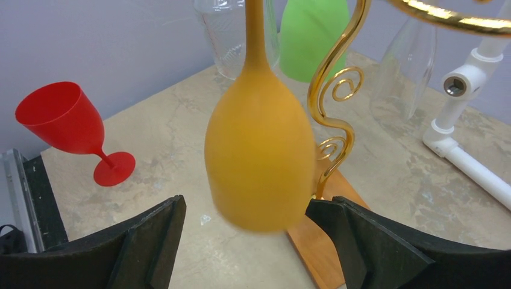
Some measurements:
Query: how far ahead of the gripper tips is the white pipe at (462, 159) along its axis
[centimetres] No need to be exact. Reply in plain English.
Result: Looks like 20 cm.
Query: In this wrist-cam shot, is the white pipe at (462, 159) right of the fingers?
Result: yes
